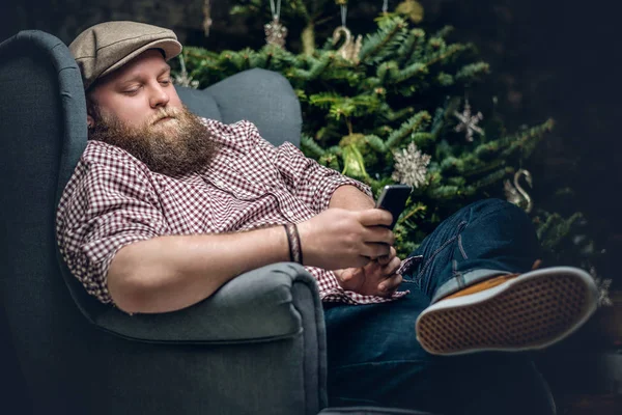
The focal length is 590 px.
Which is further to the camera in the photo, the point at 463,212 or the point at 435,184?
the point at 435,184

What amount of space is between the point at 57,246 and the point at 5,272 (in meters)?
0.13

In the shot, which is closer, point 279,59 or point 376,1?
point 279,59

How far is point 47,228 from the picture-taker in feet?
3.78

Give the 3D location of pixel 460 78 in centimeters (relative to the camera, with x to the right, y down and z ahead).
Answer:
(58, -50, 227)

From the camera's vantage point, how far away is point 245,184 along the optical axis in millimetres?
1467

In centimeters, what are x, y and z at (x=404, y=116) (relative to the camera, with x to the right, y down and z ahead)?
(36, -35, 228)

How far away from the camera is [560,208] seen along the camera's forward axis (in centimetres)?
249

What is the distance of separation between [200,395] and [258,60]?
137 centimetres

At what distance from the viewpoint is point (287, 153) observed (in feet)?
5.36

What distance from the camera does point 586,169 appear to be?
2996 millimetres

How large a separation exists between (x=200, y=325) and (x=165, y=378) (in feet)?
0.48

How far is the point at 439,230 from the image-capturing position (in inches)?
57.5

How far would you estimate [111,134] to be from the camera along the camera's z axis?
1.40m

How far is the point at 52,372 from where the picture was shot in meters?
1.16

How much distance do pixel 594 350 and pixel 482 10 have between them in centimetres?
179

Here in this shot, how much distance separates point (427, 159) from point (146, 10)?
1.59 meters

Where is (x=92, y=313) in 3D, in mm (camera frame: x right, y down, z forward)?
(-416, 202, 1117)

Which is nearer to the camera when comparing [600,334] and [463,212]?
[463,212]

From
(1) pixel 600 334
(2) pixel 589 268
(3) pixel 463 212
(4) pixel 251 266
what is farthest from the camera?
(2) pixel 589 268

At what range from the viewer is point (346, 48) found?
221 cm

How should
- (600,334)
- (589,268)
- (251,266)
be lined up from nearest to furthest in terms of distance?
(251,266) < (600,334) < (589,268)

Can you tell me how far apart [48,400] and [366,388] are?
64 centimetres
